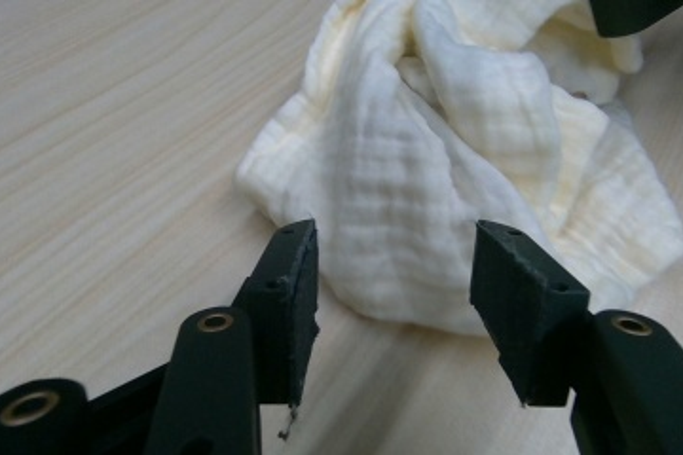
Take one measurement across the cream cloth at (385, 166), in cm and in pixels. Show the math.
True size ≈ 15.4 cm
Edge pixels: (239, 166), (651, 166)
Size in pixels = 651 - 239 = 412 px
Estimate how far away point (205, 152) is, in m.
0.166
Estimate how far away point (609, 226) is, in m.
0.150
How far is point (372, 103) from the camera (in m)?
0.131
